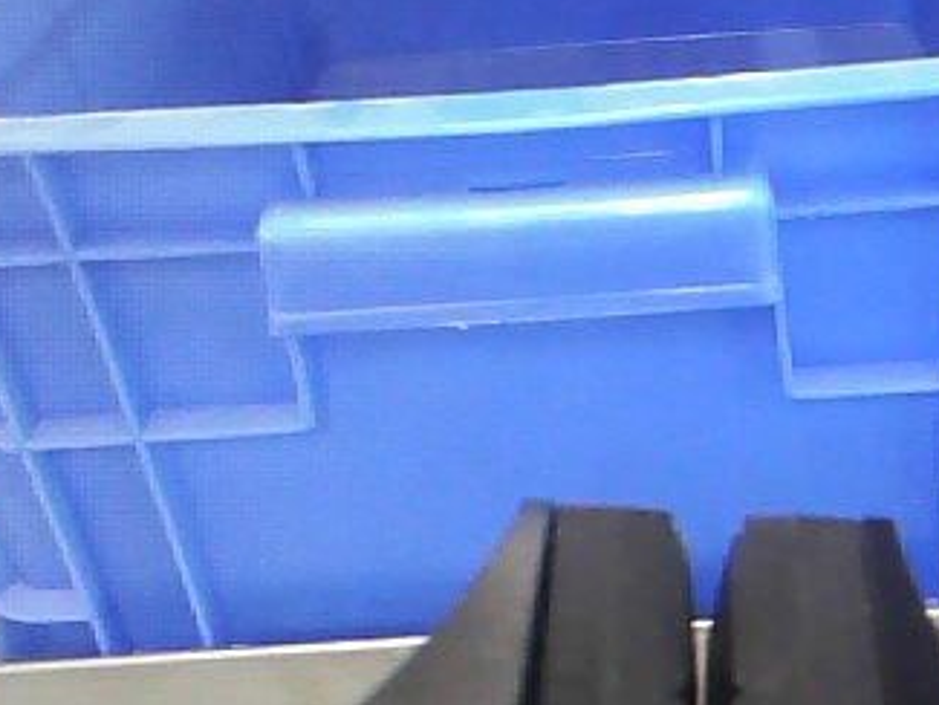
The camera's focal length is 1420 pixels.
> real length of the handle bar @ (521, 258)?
10.3 cm
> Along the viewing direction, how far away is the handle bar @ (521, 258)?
28.7 cm
